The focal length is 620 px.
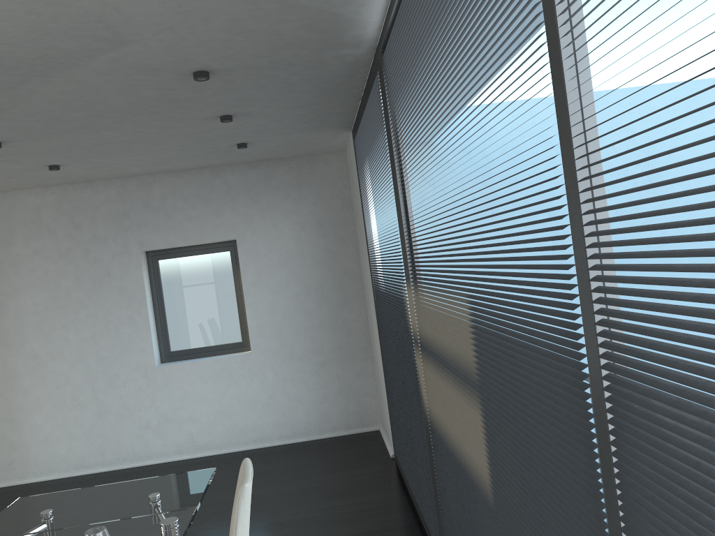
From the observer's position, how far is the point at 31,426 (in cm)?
575

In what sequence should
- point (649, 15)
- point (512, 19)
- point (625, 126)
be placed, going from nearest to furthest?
point (649, 15)
point (625, 126)
point (512, 19)

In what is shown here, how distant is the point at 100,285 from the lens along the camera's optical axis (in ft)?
19.0

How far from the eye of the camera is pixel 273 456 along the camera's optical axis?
5547 mm

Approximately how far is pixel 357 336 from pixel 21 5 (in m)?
4.26

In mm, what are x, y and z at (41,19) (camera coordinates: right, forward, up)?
(-1181, 2315, 930)

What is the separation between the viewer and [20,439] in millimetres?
5742

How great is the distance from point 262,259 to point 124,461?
2292 millimetres

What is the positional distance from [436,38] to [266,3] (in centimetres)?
87

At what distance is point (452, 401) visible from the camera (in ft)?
7.71

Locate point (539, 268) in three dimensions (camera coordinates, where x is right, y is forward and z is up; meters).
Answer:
(0.37, 1.27, 0.00)

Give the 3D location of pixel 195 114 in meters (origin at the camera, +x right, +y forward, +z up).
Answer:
(-1.03, 3.93, 0.97)

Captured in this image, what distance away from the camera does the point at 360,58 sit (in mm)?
3249

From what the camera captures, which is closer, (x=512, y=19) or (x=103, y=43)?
(x=512, y=19)

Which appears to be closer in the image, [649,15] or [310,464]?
[649,15]

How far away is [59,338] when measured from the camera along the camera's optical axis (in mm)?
5765

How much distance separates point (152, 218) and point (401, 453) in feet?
10.5

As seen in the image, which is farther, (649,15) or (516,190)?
(516,190)

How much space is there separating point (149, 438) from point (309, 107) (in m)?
3.57

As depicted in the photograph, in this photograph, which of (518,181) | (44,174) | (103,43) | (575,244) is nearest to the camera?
(575,244)

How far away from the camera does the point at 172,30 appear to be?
2.57 metres

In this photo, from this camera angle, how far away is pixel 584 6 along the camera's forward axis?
0.95m

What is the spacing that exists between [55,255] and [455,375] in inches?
187
